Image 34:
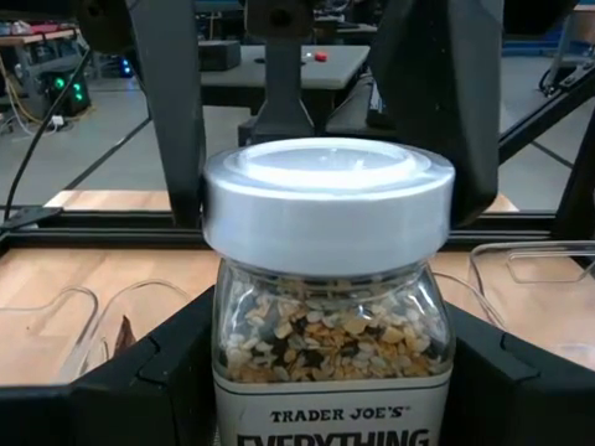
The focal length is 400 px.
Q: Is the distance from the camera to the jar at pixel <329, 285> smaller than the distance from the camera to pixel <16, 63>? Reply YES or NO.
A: YES.
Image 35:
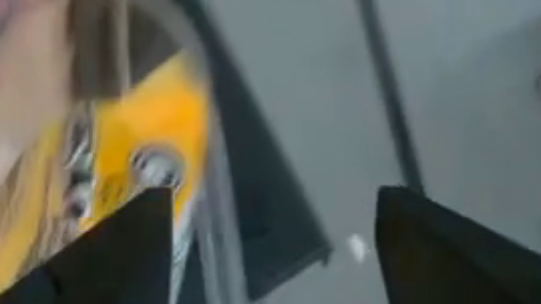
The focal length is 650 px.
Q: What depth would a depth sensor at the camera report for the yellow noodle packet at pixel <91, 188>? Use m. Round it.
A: 0.16m.
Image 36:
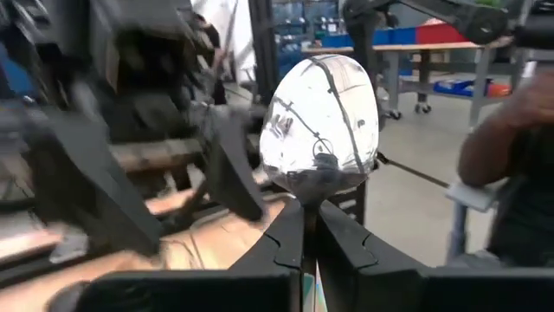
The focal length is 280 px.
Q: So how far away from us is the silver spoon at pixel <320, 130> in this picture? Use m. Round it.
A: 0.09m.
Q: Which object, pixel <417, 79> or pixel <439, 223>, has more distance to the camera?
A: Pixel <417, 79>.
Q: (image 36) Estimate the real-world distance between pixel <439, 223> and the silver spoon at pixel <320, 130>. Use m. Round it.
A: 2.03m.
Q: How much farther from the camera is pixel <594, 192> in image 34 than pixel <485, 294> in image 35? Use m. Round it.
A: 0.40m.
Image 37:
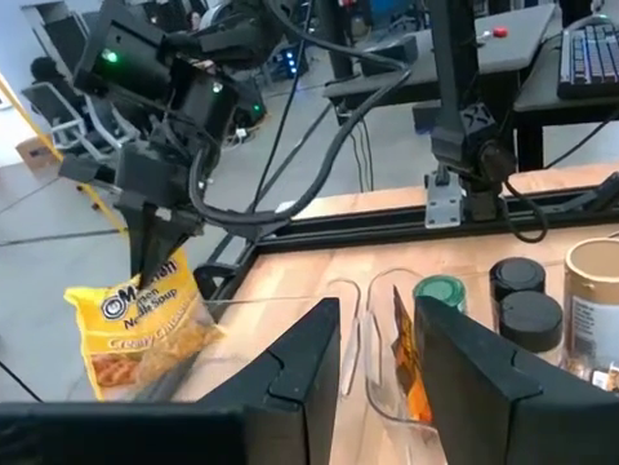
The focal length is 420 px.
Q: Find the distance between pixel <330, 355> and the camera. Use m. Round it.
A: 0.08m.
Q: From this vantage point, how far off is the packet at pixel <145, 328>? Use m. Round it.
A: 0.40m.
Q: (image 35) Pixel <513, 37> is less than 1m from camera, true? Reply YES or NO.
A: NO.
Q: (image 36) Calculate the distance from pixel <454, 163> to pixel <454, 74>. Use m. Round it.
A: 1.64m.
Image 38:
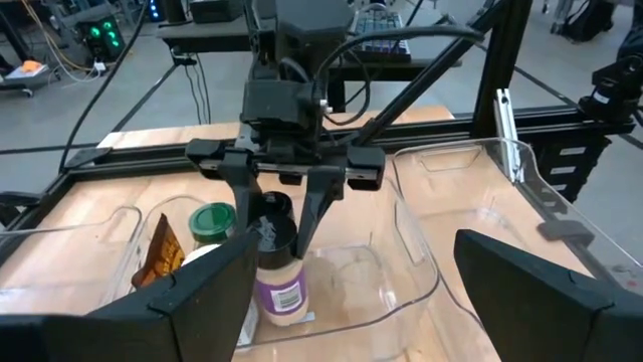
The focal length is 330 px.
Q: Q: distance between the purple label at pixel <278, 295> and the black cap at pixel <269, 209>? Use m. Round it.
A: 0.08m.
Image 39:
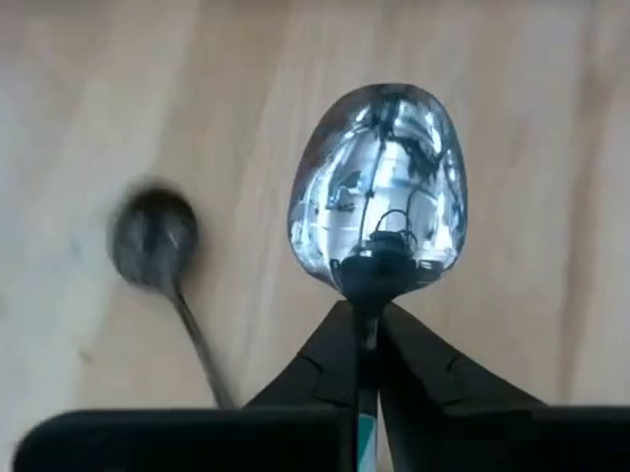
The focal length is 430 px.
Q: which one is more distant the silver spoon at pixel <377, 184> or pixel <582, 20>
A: Pixel <582, 20>.
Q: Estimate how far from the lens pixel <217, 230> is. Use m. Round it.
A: 0.19m.
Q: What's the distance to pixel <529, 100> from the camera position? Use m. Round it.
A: 0.19m.
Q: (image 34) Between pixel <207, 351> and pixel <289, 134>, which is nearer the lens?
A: Pixel <207, 351>.
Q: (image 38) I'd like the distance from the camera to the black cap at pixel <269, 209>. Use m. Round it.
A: 0.30m.
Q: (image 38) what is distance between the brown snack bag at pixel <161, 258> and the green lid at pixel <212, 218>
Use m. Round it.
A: 0.06m.
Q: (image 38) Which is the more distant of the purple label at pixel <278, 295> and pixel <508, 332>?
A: The purple label at pixel <278, 295>.
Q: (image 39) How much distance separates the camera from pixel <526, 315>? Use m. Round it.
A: 0.17m.
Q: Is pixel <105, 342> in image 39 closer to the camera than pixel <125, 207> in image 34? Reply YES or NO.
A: YES.
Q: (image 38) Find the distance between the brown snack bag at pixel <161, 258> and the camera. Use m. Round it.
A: 0.27m.
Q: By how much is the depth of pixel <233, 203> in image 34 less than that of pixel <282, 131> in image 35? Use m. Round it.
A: 1.45m.
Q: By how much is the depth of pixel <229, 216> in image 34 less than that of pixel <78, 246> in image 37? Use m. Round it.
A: 3.18m.
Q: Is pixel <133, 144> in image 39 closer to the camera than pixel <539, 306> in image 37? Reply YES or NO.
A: YES.
